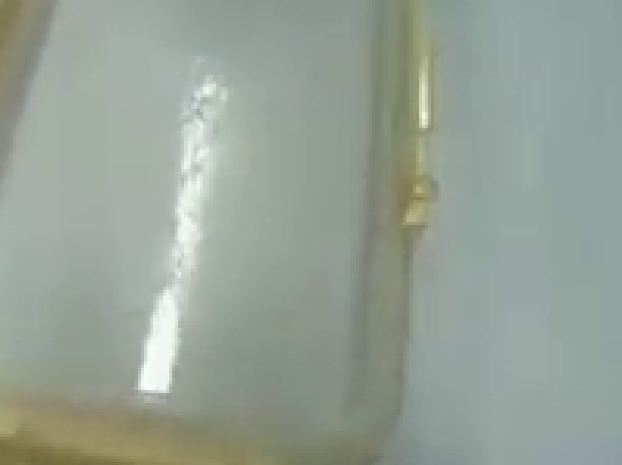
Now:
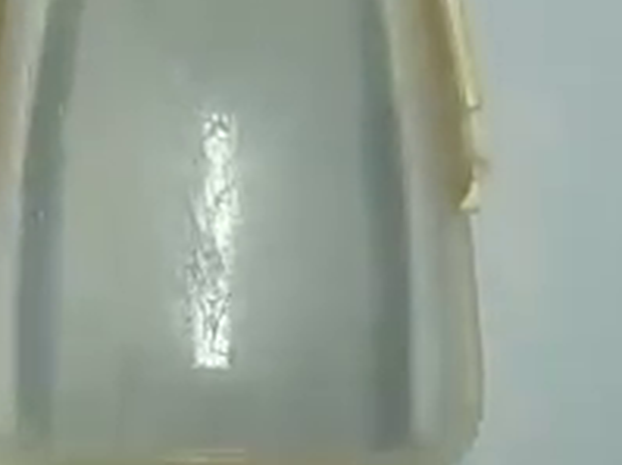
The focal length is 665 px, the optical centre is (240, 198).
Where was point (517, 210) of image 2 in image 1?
[526, 169]
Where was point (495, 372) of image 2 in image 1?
[489, 343]
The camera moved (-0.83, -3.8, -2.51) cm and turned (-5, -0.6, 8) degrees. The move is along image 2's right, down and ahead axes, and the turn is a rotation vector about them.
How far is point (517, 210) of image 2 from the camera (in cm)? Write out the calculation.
Same point in image 1: (526, 169)
Lens distortion: too large to triangulate
Estimated depth ≈ 19.6 cm
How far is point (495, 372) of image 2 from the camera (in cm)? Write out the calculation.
Same point in image 1: (489, 343)
Lens distortion: too large to triangulate
Estimated depth ≈ 18.1 cm
